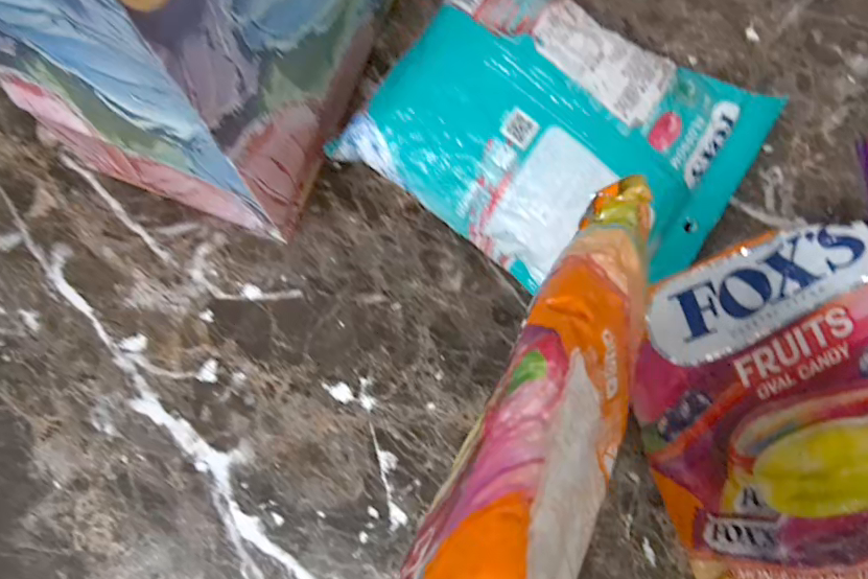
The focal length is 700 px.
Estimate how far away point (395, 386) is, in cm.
31.4
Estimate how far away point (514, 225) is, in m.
0.296
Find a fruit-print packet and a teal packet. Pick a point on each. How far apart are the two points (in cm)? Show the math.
Fruit-print packet: pixel (835, 472), depth ≈ 24.7 cm
Teal packet: pixel (521, 107), depth ≈ 29.2 cm
Difference across the image ≈ 17.3 cm
Depth difference = 29.2 - 24.7 = 4.5 cm
Distance = √(difference across the image² + depth difference²) = √(17.3² + 4.5²) = 17.9 cm
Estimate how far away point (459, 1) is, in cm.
30.2
